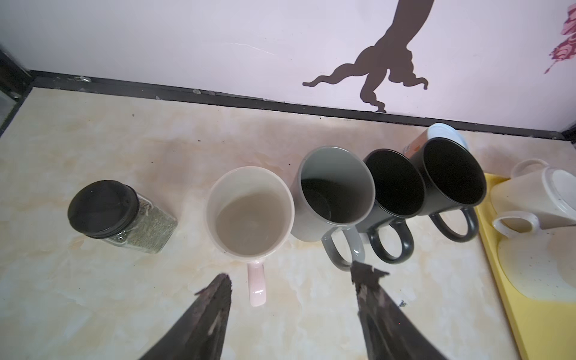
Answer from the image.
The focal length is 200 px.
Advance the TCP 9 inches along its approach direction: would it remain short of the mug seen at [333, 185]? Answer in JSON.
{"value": false}
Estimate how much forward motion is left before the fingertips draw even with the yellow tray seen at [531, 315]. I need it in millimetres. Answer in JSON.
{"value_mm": 110}
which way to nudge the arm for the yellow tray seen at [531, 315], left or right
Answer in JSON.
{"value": "right"}
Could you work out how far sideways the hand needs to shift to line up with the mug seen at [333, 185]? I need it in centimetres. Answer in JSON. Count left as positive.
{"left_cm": -5.8}
